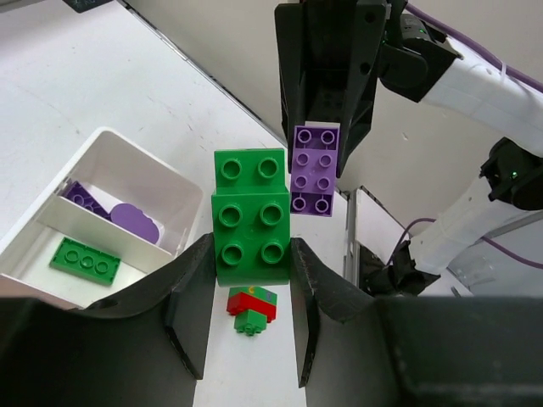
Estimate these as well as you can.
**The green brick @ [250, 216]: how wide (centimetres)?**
3.3

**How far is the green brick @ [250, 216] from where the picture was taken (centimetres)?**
14.4

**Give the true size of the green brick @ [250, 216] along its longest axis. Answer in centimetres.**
6.1

